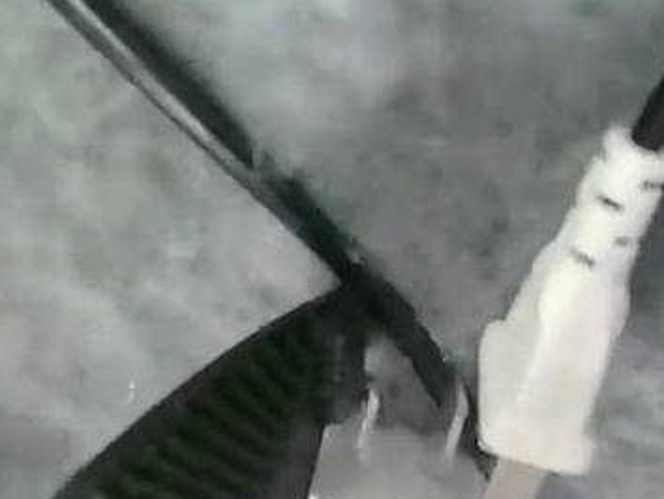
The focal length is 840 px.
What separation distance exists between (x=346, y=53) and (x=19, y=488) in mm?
92

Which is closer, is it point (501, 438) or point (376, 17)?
point (376, 17)

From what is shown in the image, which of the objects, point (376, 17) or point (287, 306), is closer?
point (376, 17)

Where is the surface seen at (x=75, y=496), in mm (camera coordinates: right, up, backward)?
(-25, -25, -91)

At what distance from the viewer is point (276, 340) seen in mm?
114

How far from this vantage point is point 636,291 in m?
0.12

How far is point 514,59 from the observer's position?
9.7 centimetres

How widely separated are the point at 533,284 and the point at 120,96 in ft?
0.19

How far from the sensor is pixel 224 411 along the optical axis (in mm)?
103

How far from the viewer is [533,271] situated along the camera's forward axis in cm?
11.3

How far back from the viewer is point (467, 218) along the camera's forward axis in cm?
11.1

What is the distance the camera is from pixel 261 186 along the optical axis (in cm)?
10.8

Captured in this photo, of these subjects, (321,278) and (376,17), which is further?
(321,278)

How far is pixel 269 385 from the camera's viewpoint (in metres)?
0.11

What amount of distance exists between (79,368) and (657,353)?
0.09 m

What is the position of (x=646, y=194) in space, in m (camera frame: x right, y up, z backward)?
(0.038, 0.007, -0.099)

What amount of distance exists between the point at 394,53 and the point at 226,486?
0.05m
